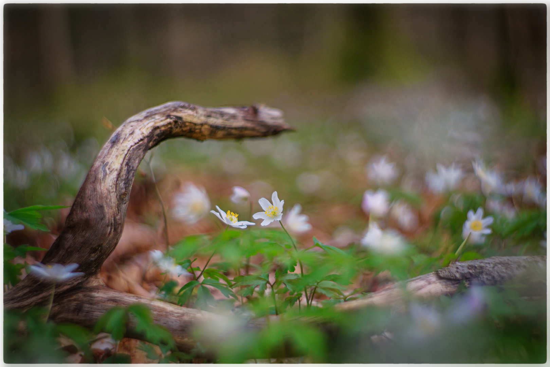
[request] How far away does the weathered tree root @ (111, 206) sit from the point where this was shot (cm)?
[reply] 25.5 centimetres
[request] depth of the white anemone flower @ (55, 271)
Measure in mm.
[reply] 222 millimetres
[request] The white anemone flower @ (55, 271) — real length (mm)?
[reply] 32 millimetres
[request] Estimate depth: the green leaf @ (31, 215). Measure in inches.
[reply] 9.7 inches
